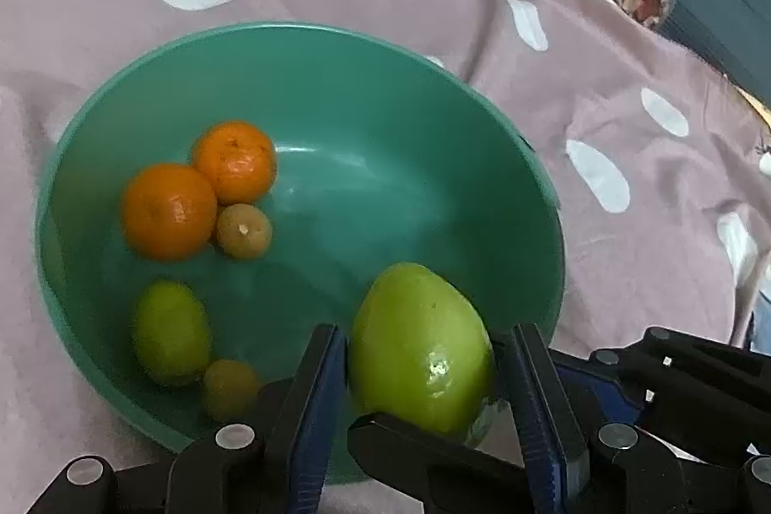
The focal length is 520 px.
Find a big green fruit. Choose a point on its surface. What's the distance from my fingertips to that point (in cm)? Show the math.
Where the fingertips would meet: pixel (427, 339), depth ≈ 13.1 cm
Big green fruit: pixel (422, 364), depth ≈ 10.7 cm
Forward = object depth − fingertip depth = 10.7 − 13.1 = -2.4 cm
Right of the fingertips ≈ -0.1 cm
Down from the fingertips ≈ -0.1 cm
Total distance = √(forward² + right² + down²) = √((-2.4)² + (-0.1)² + (-0.1)²) = 2.4 cm
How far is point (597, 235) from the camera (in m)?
0.345
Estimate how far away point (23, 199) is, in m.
0.183
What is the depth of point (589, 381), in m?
0.123
